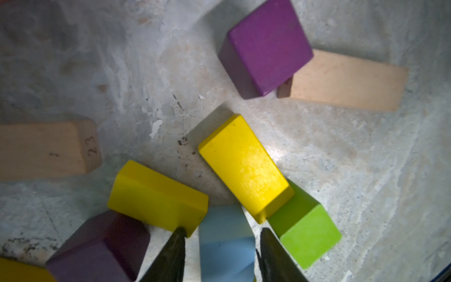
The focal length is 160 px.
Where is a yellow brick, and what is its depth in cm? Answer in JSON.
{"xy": [151, 198], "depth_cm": 8.7}
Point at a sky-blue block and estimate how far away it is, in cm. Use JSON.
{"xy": [226, 235], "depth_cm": 8.3}
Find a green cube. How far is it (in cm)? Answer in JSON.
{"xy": [304, 227], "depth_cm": 8.7}
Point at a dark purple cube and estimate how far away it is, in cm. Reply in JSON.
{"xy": [102, 254], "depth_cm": 7.3}
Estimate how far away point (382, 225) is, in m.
0.14
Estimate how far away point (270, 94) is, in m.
0.10
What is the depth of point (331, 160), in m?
0.12
